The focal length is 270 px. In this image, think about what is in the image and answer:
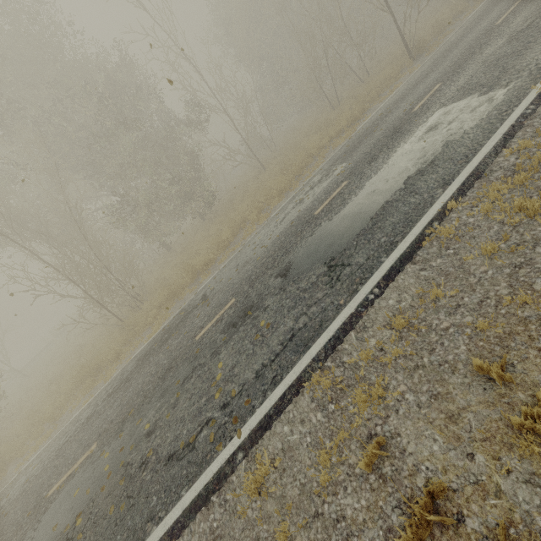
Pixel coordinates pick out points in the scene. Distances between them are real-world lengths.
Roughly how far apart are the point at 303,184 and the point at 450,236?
26.2ft

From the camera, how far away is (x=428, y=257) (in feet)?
14.5

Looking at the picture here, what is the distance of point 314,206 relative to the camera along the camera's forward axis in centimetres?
870

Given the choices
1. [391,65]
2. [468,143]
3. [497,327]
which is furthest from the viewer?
[391,65]

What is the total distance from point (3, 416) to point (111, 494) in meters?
20.0

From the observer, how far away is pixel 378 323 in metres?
4.15

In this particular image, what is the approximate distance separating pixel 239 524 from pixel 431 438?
2589 millimetres

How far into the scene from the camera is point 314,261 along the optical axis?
247 inches

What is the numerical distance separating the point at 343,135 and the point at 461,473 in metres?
14.7

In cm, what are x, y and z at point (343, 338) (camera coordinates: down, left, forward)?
(109, -118, 435)

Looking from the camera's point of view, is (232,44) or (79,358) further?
(232,44)

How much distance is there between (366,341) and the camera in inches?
160

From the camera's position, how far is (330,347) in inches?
171

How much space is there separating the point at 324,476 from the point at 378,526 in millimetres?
662

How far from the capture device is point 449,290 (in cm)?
380

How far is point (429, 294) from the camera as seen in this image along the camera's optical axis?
156 inches

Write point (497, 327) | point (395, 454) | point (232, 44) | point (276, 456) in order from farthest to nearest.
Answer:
point (232, 44)
point (276, 456)
point (497, 327)
point (395, 454)

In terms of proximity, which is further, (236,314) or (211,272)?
(211,272)

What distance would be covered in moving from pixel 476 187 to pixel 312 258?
3.35m

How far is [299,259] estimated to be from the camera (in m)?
6.77

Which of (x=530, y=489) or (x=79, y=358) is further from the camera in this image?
(x=79, y=358)

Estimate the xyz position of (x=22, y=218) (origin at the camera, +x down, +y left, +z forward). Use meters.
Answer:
(-2.44, 11.65, 12.70)

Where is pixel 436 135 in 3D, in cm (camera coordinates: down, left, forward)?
(-338, -417, 679)
